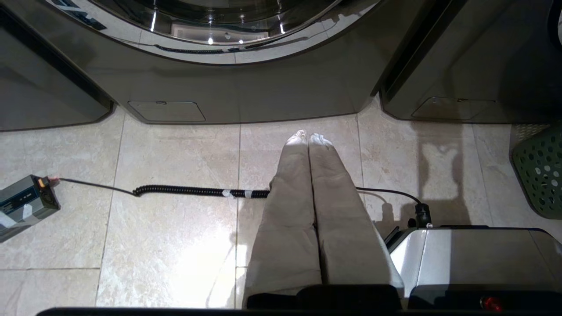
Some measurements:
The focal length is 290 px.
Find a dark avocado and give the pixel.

I can't find the dark avocado in this picture.

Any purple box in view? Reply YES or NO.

NO.

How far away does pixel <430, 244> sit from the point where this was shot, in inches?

Maybe 19.3 inches.

